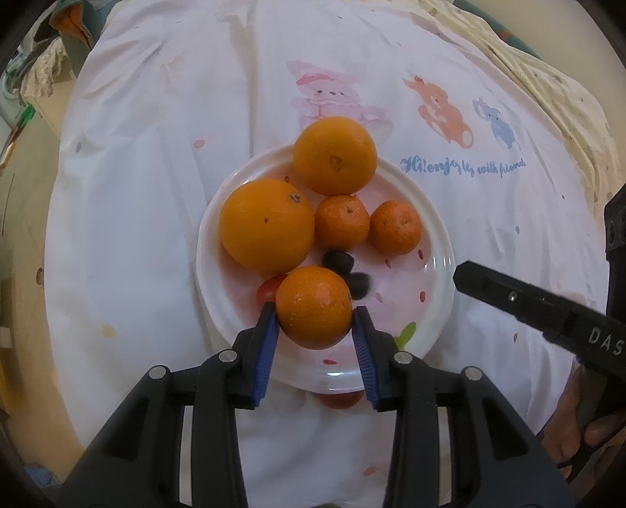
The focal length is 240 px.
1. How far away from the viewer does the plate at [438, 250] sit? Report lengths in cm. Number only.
18.9
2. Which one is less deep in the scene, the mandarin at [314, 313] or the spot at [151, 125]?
mandarin at [314, 313]
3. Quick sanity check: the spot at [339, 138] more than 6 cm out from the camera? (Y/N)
Y
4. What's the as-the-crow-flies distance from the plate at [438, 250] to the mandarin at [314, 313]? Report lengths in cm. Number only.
13.9
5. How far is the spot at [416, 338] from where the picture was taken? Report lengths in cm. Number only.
15.8
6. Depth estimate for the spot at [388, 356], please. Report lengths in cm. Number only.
8.0
